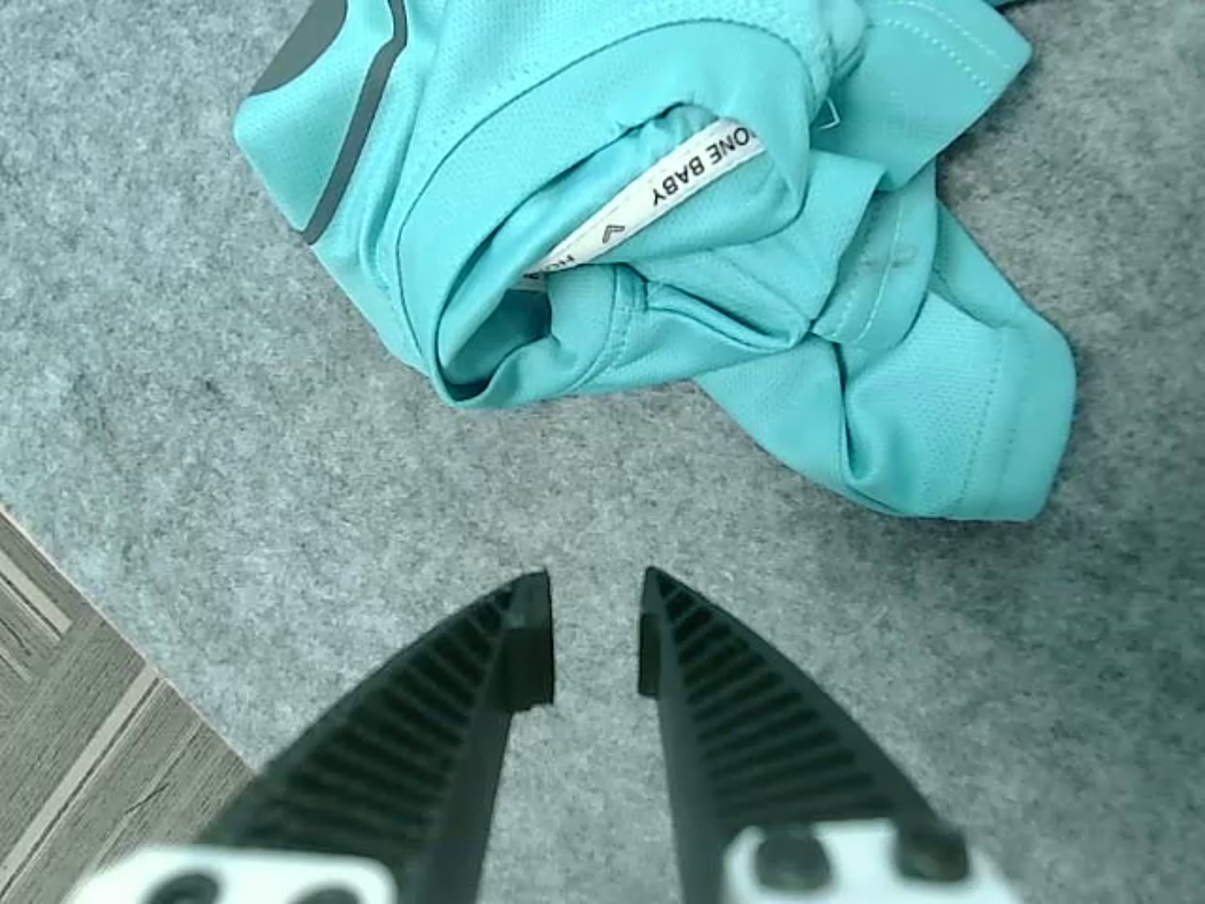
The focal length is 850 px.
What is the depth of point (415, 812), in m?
0.09
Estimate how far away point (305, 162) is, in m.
0.20
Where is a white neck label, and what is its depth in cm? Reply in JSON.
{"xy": [725, 145], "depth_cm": 17.0}
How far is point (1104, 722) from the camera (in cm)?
19.7
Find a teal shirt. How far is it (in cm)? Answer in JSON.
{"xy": [437, 140], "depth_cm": 18.3}
